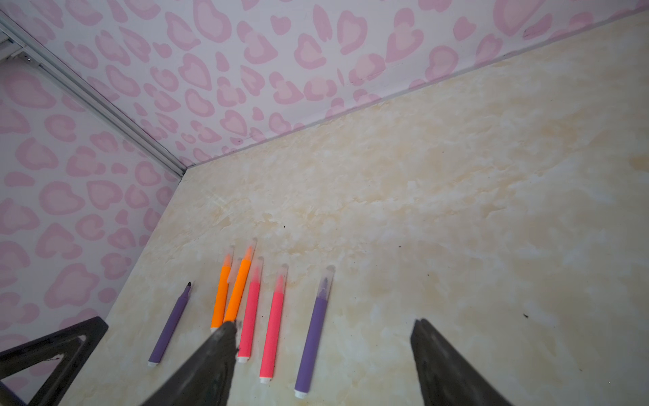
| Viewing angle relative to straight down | 43 deg |
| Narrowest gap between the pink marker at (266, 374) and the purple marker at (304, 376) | 37 mm |
